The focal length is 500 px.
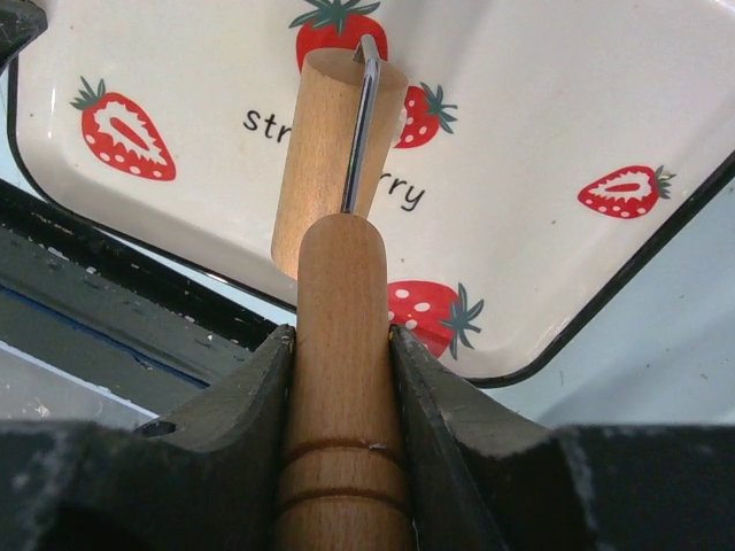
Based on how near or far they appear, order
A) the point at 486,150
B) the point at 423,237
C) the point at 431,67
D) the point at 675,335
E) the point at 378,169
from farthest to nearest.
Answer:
the point at 675,335 → the point at 423,237 → the point at 486,150 → the point at 431,67 → the point at 378,169

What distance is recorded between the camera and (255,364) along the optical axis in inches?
4.22

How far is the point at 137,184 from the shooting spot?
0.970 feet

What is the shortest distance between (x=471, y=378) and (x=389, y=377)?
0.828 ft

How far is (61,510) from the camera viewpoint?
33 mm

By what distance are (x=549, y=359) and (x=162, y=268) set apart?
0.895 ft

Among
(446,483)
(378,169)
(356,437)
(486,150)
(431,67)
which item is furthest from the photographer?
(486,150)

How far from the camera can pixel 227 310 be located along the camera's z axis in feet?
1.148

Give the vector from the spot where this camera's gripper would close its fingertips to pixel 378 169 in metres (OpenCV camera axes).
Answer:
(0.012, -0.060, 0.048)

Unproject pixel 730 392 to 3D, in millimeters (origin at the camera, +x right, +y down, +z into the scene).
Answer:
(247, 79, 344)

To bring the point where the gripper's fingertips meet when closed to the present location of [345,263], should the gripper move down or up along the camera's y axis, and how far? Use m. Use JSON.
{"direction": "up", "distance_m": 0.021}

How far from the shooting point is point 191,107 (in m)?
0.265

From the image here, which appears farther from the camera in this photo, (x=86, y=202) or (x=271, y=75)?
(x=86, y=202)

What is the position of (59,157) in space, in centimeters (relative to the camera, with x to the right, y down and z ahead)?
(-18.9, -7.2, 29.2)

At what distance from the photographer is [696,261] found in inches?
11.47

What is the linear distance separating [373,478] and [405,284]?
0.734 feet

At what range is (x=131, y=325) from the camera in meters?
0.364

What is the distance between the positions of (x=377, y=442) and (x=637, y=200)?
0.773ft

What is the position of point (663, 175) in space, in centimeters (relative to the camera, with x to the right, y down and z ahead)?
(15.5, -5.3, 26.5)

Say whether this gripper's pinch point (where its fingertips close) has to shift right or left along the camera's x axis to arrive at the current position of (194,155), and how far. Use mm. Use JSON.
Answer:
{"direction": "left", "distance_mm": 93}

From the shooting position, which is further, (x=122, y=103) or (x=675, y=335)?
(x=675, y=335)

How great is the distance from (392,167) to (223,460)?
22.9 centimetres

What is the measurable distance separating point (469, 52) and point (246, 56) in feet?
0.363

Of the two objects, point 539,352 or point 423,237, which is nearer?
point 423,237

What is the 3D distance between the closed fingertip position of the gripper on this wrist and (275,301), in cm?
19.0

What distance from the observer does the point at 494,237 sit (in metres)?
0.293

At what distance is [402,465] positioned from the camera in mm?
106
